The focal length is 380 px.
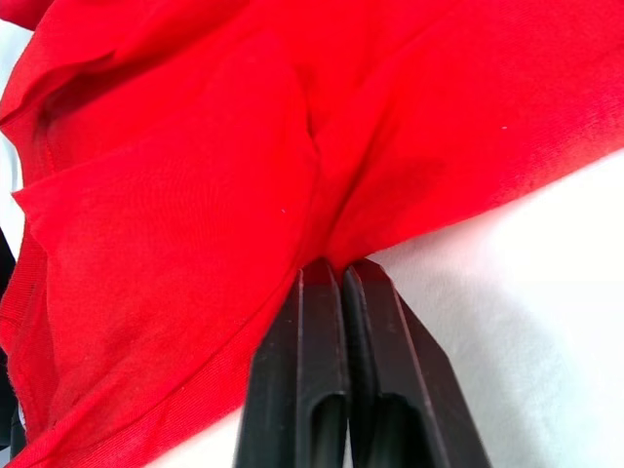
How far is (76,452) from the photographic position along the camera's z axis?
0.110m

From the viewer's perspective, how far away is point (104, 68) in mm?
148

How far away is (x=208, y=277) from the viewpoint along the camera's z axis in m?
0.109

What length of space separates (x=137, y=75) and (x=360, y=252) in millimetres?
121

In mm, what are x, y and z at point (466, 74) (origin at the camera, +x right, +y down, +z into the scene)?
(35, -36, 87)

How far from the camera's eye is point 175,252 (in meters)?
0.114

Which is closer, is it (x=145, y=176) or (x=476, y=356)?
(x=476, y=356)

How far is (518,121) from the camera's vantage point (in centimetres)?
8.2

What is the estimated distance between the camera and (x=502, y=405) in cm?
7.9

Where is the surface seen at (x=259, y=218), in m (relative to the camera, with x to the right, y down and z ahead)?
(-0.014, -0.003, 0.105)

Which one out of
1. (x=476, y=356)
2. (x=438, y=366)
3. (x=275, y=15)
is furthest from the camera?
(x=275, y=15)

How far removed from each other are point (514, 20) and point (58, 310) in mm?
158

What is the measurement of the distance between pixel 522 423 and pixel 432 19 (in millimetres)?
93

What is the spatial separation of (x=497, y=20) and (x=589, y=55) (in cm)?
2.1

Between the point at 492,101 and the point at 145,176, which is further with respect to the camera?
the point at 145,176

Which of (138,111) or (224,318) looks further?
(138,111)

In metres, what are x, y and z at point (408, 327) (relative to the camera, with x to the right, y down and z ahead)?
(0.017, 0.017, 0.066)

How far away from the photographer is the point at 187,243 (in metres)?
0.113

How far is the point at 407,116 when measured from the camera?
0.297 ft

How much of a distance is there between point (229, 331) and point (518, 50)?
0.324 ft

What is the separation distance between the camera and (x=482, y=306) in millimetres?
86

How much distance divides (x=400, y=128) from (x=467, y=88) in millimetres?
17

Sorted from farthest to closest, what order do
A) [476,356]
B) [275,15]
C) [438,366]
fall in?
[275,15]
[476,356]
[438,366]
